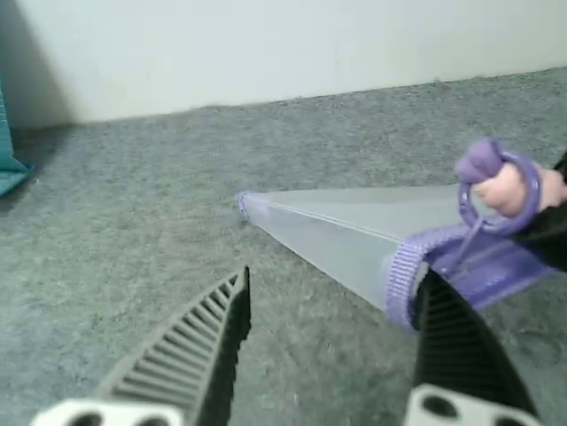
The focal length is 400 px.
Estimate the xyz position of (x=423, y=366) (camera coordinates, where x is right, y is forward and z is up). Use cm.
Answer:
(3.0, 8.5, -3.2)

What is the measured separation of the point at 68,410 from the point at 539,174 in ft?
0.382

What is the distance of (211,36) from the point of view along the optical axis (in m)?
0.444

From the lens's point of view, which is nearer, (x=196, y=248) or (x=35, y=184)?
(x=196, y=248)

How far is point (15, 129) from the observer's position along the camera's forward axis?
0.506m

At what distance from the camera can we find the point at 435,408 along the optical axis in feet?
0.245

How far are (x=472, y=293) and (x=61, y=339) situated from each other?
0.907 feet

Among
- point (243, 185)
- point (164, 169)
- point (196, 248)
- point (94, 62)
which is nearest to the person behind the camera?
point (196, 248)

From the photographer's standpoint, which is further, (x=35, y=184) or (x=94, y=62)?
(x=94, y=62)

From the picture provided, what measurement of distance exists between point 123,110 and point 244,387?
384 mm

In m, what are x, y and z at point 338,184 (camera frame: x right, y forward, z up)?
(0.053, 0.372, 0.028)

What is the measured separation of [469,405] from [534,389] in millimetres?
203

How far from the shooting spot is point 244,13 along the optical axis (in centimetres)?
43.0

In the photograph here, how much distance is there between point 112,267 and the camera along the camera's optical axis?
329 millimetres

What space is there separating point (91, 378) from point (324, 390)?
0.151 m

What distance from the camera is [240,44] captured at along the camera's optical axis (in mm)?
451

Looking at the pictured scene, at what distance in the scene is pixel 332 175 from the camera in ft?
1.255

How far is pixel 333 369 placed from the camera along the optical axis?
25.0 centimetres

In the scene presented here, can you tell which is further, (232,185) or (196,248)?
(232,185)

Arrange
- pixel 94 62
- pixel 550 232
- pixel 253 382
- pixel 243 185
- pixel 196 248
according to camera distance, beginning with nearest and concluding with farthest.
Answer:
pixel 550 232
pixel 253 382
pixel 196 248
pixel 243 185
pixel 94 62

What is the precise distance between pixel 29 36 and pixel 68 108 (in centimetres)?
8.7

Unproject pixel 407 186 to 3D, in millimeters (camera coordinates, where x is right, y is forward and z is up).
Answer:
(112, 358, 24)

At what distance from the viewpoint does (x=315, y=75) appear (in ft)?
1.564
